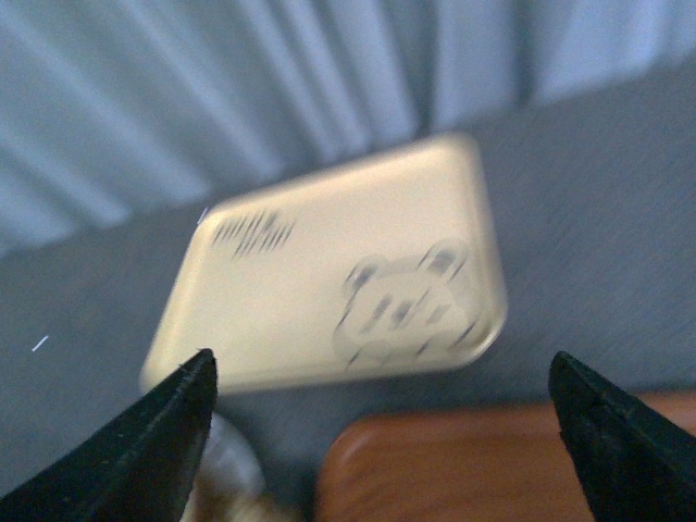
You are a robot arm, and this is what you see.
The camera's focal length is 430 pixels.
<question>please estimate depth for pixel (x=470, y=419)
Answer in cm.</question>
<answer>26.1 centimetres</answer>
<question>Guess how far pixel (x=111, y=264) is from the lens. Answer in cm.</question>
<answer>57.6 centimetres</answer>
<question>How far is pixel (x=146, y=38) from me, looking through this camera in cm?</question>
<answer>40.4 centimetres</answer>
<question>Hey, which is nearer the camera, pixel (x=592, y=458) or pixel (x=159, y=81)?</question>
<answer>pixel (x=592, y=458)</answer>
